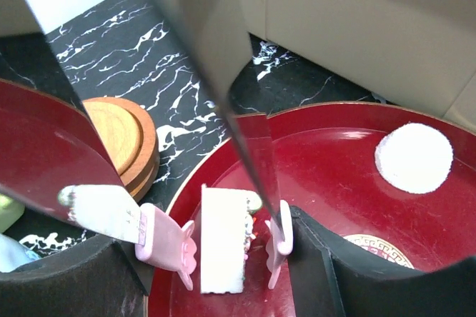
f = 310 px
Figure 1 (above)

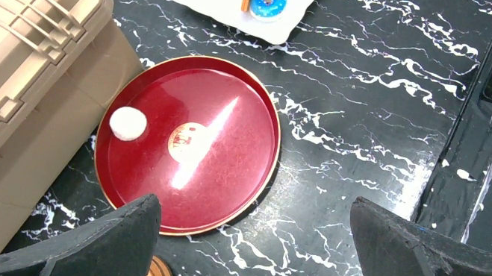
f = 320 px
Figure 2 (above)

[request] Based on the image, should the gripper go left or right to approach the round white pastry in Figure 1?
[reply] right
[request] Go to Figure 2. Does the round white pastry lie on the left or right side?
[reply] left
